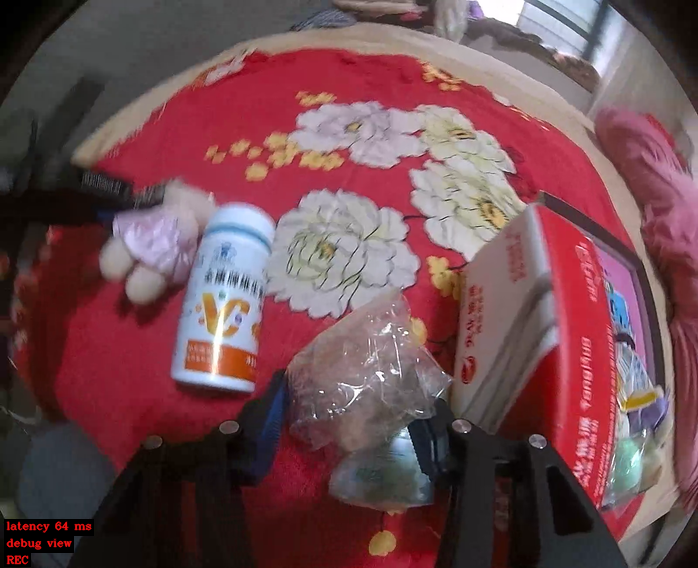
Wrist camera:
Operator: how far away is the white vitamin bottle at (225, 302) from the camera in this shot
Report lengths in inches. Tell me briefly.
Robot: Around 5.0 in.
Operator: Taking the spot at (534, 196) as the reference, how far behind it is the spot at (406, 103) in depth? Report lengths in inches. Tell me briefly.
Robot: The spot at (406, 103) is farther by 2.1 in.
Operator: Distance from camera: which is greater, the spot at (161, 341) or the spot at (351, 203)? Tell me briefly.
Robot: The spot at (351, 203) lies farther out.
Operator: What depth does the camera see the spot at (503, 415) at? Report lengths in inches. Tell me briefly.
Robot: About 3.7 in.
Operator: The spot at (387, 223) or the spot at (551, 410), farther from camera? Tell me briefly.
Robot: Probably the spot at (387, 223).
